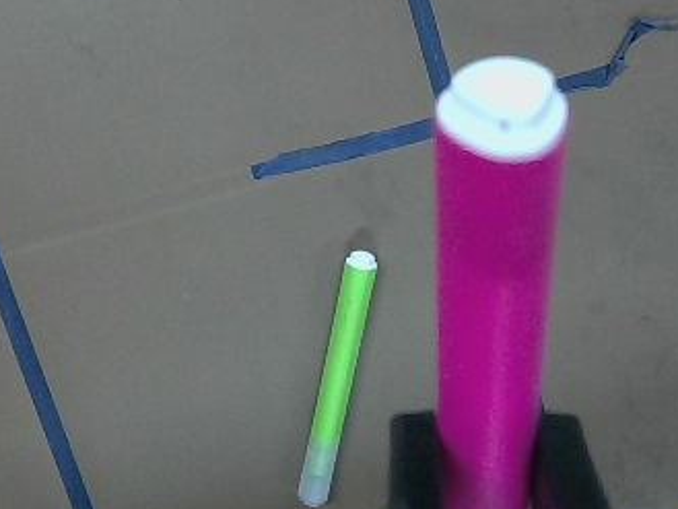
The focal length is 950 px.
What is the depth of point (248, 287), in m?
0.477
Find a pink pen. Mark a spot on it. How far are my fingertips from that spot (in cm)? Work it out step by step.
Where the fingertips would meet: at (485, 484), depth ≈ 16.0 cm
Pink pen: at (503, 110), depth ≈ 11.2 cm
Forward = object depth - fingertip depth = 11.2 - 16.0 = -4.8 cm
Right of the fingertips ≈ -0.1 cm
Down from the fingertips ≈ -6.2 cm
Distance = √(forward² + right² + down²) = √((-4.8)² + (-0.1)² + (-6.2)²) = 7.8 cm
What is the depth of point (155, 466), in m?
0.491
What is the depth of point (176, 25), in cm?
45.6
